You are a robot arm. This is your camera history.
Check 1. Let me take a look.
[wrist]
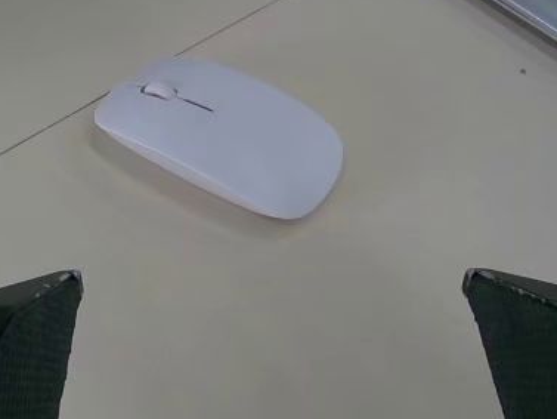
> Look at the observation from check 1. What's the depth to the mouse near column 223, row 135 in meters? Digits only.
0.266
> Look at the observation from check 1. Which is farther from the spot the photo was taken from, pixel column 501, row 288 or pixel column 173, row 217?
pixel column 173, row 217
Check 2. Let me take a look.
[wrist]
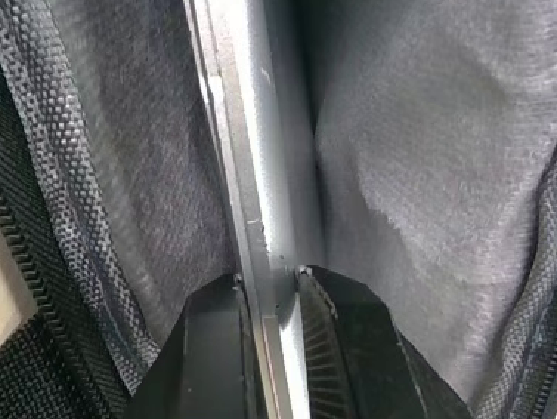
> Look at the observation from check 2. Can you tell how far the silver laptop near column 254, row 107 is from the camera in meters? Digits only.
0.081
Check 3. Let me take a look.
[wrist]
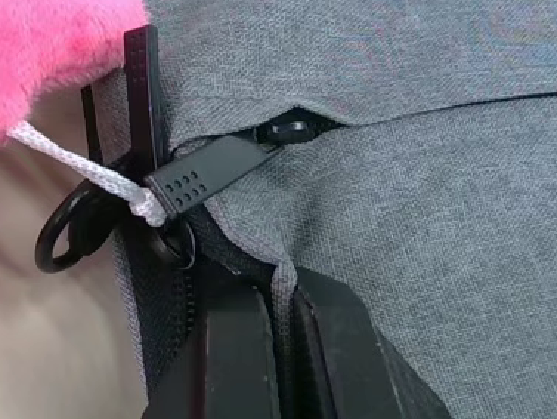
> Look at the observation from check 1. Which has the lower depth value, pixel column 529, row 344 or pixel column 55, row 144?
pixel column 529, row 344
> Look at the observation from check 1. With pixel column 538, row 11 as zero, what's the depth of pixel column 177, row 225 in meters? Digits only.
-0.056
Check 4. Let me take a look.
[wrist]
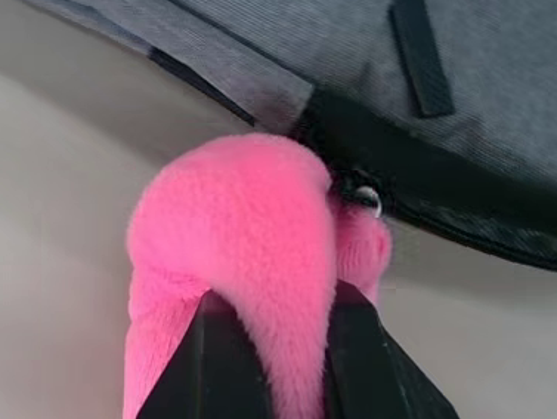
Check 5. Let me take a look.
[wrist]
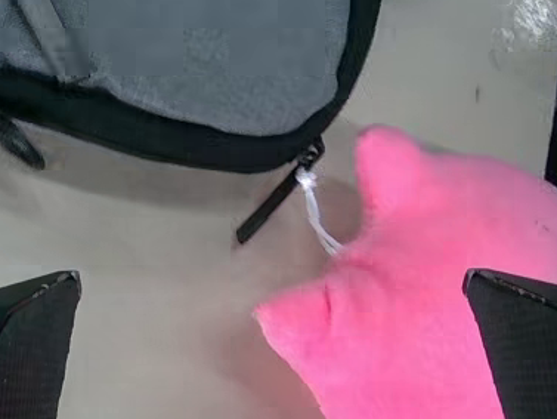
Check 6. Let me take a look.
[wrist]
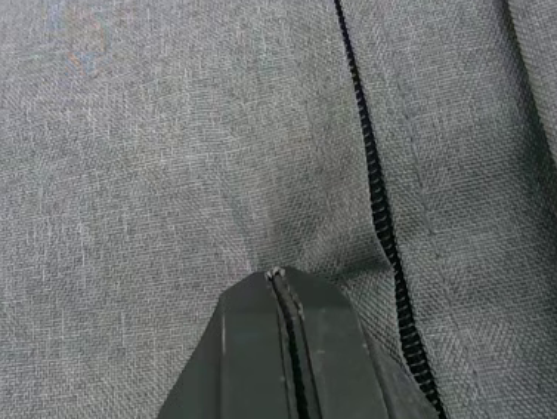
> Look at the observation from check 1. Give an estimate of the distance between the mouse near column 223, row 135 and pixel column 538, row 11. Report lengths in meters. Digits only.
0.182
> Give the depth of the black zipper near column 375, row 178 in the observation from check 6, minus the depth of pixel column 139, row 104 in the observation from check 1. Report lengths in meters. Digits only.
-0.174
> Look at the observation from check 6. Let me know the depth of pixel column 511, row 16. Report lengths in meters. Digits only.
0.108
